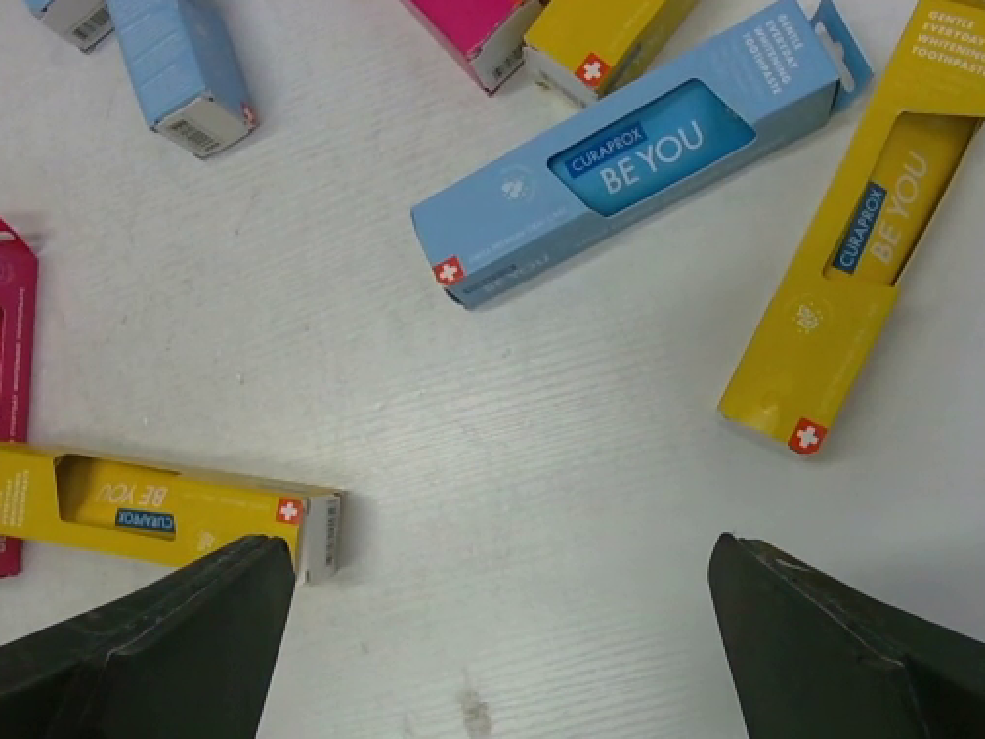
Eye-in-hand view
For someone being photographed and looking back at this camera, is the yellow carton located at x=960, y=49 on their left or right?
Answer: Left.
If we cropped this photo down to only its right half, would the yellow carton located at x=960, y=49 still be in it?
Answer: Yes.
